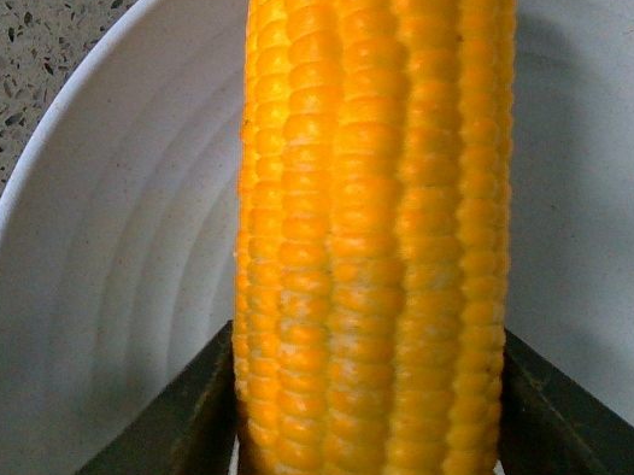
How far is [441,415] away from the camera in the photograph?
7.1cm

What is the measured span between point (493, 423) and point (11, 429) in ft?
0.283

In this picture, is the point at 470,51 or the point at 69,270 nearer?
the point at 470,51

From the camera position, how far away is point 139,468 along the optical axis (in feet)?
0.203

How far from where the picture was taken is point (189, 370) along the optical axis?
0.081 meters

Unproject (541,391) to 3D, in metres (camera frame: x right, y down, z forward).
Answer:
(0.035, 0.024, 0.076)

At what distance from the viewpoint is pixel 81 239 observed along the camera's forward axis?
97 millimetres

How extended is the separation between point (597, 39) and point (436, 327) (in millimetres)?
98

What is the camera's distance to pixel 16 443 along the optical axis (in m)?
0.091

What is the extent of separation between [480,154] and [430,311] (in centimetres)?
2.5

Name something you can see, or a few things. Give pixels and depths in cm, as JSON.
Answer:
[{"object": "pale blue plate", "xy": [92, 292], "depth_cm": 10.0}, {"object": "yellow corn", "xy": [374, 206], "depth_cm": 7.0}]

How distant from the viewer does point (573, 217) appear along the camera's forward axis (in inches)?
4.78

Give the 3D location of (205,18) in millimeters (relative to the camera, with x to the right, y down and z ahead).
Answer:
(-23, -44, 96)

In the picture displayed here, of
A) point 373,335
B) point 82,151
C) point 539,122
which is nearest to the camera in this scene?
point 373,335

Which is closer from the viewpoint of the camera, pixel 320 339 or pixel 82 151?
pixel 320 339

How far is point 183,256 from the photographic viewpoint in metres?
0.108

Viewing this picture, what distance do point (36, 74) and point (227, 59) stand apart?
5.1 centimetres

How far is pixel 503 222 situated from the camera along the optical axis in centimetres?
7.6
